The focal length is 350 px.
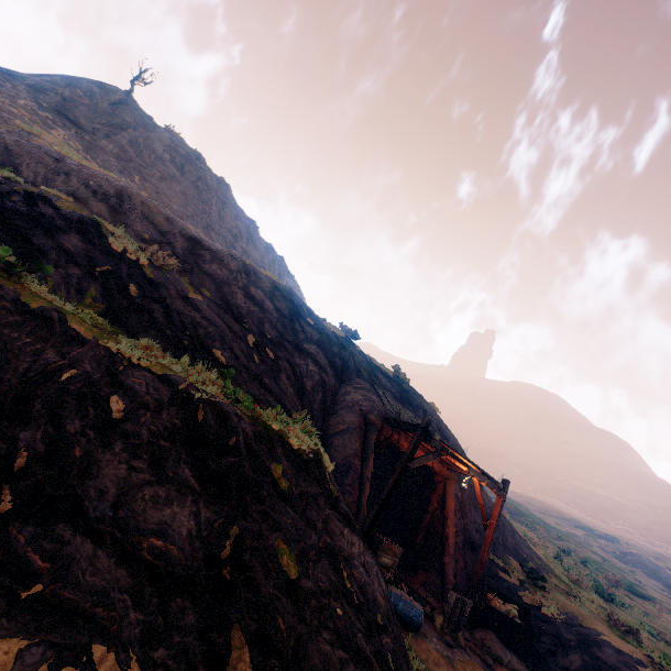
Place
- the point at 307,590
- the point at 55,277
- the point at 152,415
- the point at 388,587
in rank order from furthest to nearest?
the point at 388,587 → the point at 55,277 → the point at 152,415 → the point at 307,590

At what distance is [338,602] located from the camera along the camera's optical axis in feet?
14.7

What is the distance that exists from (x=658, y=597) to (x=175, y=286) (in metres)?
46.7

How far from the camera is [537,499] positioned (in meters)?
72.1

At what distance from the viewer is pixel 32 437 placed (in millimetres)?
4034

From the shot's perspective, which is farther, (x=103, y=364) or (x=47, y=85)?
(x=47, y=85)

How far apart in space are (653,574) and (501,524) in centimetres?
4961

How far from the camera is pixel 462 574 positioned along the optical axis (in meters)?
12.8

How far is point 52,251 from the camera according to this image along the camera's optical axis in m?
7.60

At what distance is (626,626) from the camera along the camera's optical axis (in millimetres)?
13398

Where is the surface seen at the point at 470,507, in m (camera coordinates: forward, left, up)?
(15.63, -6.00, -7.68)

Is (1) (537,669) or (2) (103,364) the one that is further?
(1) (537,669)

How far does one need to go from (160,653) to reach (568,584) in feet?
63.2

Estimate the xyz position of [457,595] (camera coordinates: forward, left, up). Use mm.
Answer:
(9742, -3367, -7222)

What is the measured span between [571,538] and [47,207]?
59.1 m

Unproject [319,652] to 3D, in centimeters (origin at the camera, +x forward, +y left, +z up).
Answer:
(380, 17, -343)

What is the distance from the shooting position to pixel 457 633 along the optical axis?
9.60 meters

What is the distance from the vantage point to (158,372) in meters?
5.76

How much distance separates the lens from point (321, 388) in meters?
12.5

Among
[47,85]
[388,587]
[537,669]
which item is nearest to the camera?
[388,587]

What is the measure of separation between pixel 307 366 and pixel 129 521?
8746 mm

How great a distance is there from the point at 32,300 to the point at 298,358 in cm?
807
